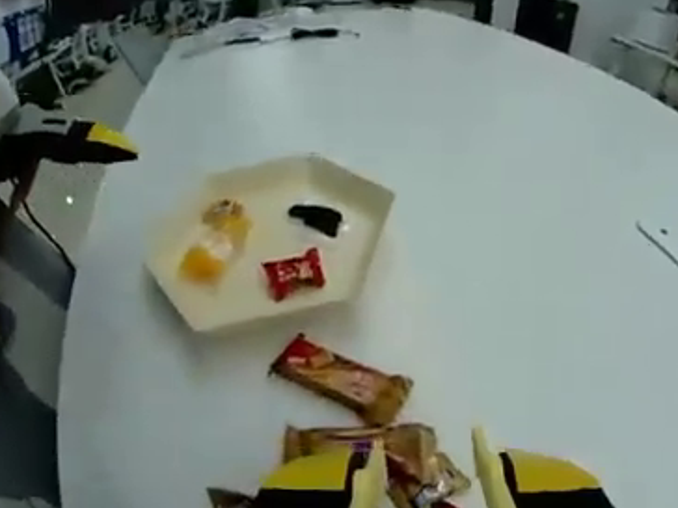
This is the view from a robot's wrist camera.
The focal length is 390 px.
[INFO] the spot at column 289, row 326 range from camera: 277 mm
[INFO] estimated depth of the spot at column 203, row 406: 235 mm
[INFO] the spot at column 451, row 179 depth estimate: 407 mm
